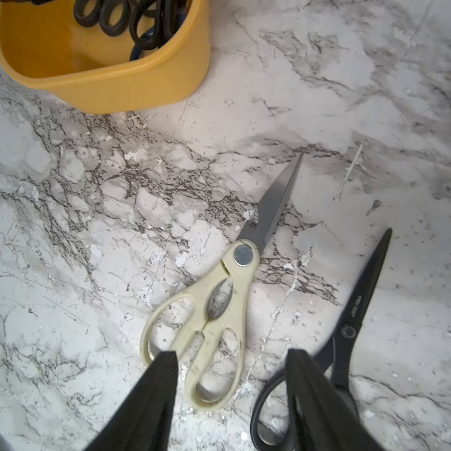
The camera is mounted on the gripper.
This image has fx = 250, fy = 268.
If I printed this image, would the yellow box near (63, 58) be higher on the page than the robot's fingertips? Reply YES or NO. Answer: YES
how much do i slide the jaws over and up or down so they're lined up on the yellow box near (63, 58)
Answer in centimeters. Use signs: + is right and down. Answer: [-15.0, -11.1]
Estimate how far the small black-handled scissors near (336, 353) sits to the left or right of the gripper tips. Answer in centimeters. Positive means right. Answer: +7.8
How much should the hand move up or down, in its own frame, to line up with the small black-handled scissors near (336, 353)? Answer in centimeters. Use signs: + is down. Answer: +6.4
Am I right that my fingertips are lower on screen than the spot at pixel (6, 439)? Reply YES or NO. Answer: NO
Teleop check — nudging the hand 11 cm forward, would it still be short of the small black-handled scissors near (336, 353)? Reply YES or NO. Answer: NO
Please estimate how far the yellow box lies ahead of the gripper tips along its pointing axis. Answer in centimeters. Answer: 21.0
